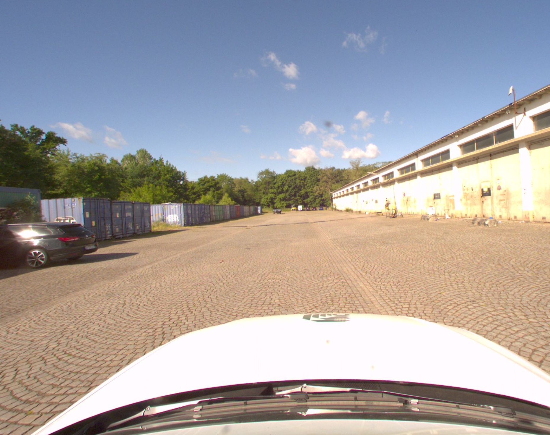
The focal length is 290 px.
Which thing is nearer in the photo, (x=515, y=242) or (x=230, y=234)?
(x=515, y=242)

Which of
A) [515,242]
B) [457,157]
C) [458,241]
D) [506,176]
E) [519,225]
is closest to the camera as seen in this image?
[515,242]

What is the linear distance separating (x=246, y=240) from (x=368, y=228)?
23.9 feet

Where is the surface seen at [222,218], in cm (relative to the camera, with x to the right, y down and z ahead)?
(-828, 10, 5026)

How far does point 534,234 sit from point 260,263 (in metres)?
9.28

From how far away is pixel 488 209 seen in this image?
14.6 m

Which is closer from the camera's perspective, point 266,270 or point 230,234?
point 266,270

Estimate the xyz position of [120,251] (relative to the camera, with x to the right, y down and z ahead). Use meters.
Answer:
(-6.48, 1.43, 13.74)

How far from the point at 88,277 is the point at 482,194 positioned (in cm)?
1841

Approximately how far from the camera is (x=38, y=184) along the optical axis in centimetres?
3912

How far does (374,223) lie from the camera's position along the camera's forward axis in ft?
64.5

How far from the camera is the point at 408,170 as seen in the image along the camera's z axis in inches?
1029

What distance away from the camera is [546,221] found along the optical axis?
1076 centimetres

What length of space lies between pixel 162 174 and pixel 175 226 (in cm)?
4598

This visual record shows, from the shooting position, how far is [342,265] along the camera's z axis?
7.19 metres

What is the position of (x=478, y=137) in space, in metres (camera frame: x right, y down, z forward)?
(11.96, -4.61, 14.88)

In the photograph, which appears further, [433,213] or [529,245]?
[433,213]

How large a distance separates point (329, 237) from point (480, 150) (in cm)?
995

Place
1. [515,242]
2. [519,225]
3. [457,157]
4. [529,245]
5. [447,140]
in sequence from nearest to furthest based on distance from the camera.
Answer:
1. [529,245]
2. [515,242]
3. [519,225]
4. [457,157]
5. [447,140]

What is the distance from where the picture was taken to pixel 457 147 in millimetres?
17028

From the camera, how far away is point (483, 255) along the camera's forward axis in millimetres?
6294

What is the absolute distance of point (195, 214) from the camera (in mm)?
37168

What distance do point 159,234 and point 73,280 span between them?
16056mm
